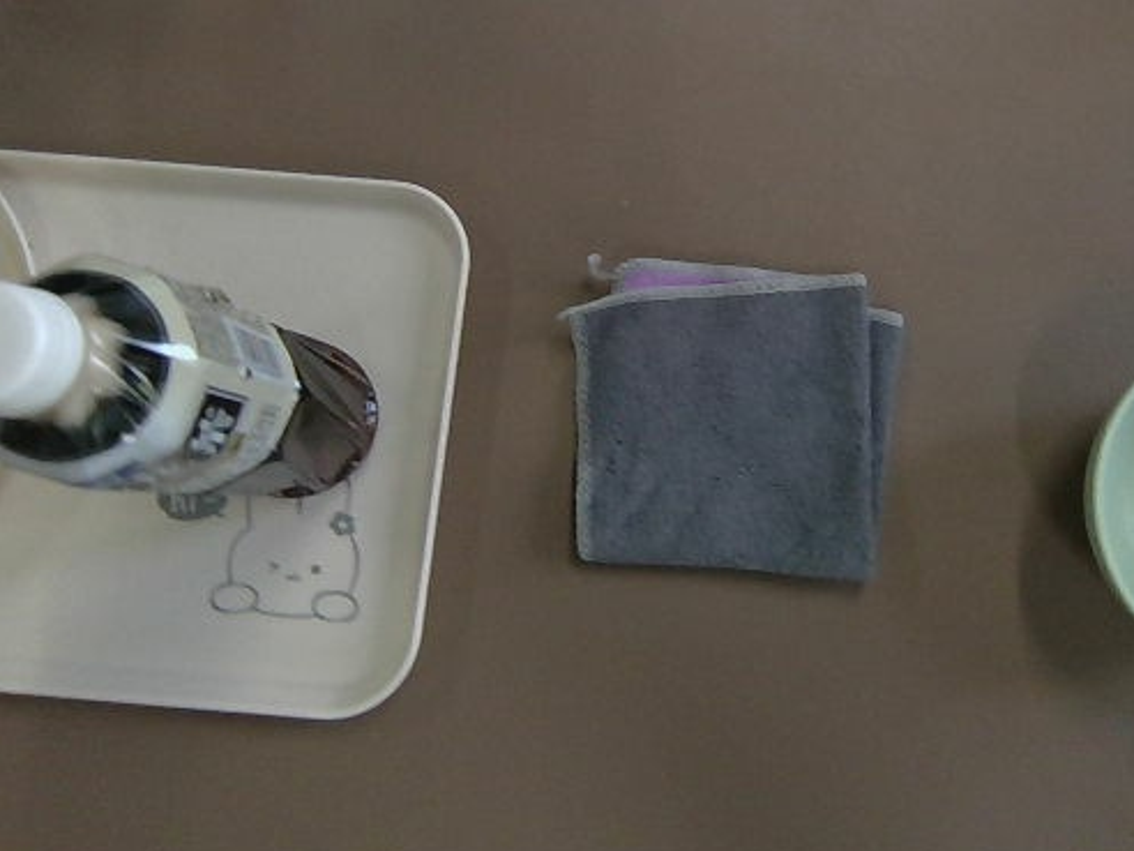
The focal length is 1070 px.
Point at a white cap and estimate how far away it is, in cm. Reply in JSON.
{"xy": [24, 347], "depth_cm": 25.3}
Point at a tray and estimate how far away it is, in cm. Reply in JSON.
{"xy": [95, 596], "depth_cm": 43.1}
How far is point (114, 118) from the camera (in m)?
0.463
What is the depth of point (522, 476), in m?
0.444
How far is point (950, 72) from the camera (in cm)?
47.5
